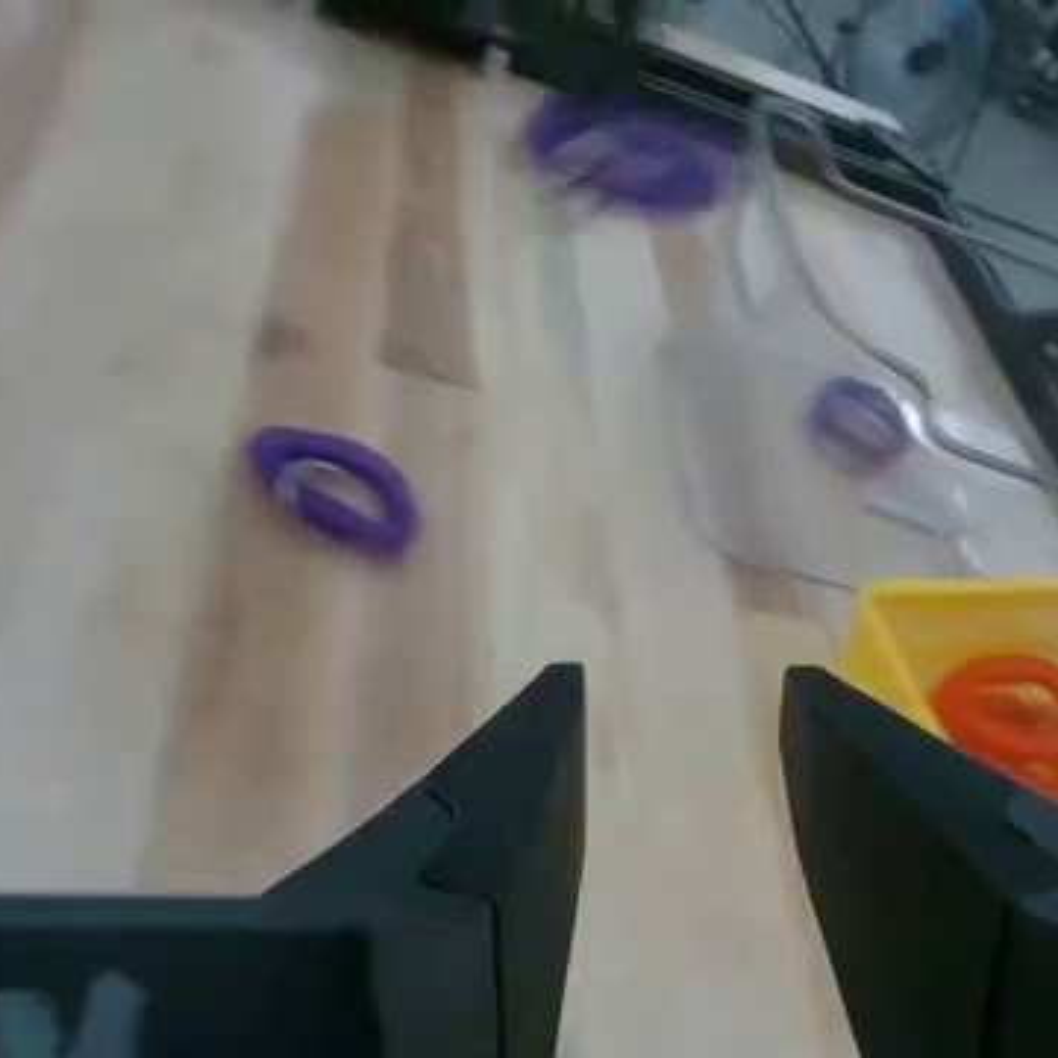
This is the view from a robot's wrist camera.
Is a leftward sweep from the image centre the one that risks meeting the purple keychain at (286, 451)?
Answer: Yes
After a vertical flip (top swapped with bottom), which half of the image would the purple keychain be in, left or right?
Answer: Left
